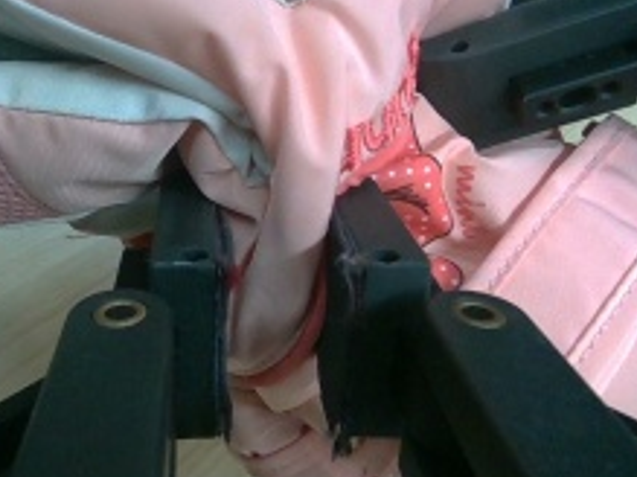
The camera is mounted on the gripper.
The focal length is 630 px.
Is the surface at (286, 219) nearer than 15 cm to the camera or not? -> Yes
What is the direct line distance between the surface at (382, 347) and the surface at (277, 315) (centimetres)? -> 1.9 cm
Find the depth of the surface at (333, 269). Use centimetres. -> 8.2 cm
